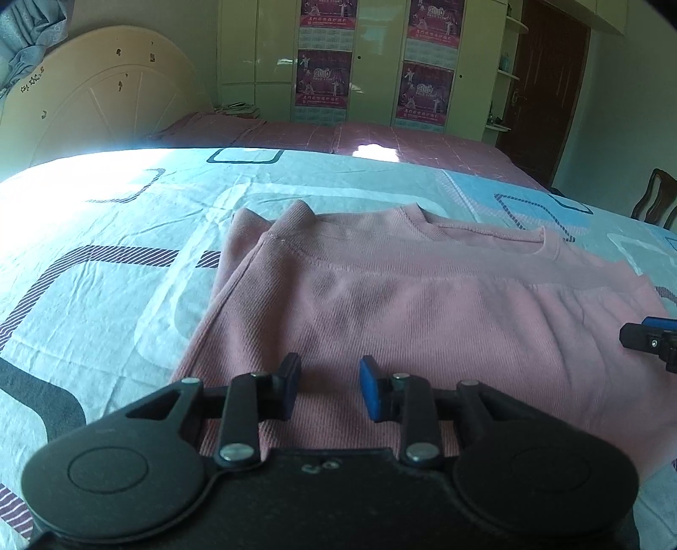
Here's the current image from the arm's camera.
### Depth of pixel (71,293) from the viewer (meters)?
around 0.196 m

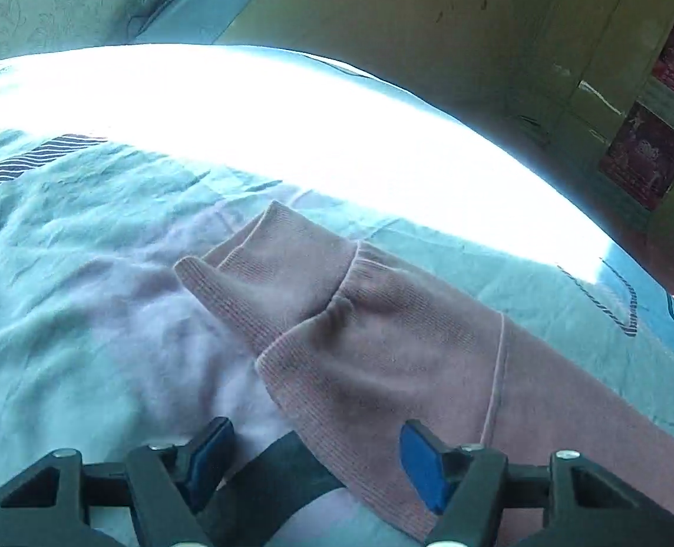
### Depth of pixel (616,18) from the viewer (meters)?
around 1.636 m

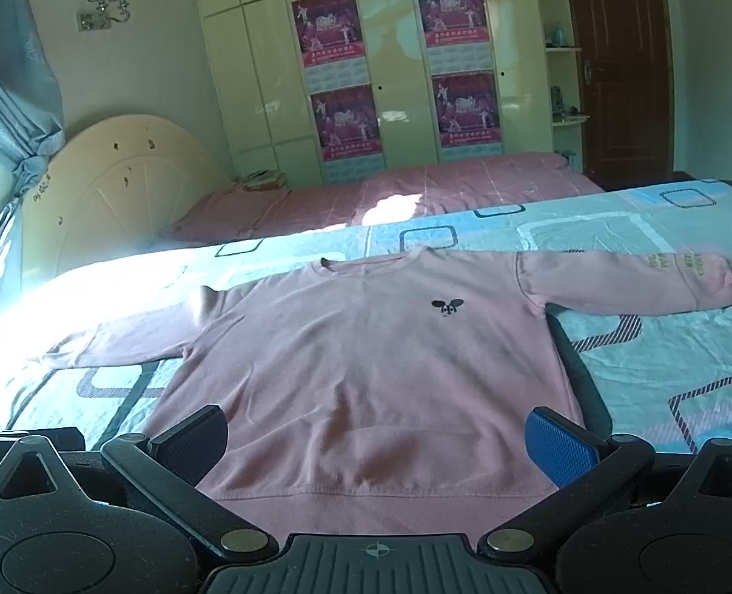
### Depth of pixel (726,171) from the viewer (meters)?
around 2.365 m

